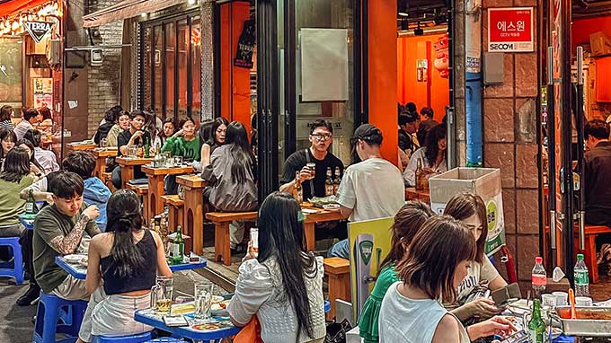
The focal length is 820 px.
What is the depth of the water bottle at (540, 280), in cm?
545.7
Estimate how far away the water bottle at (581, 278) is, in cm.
547.7
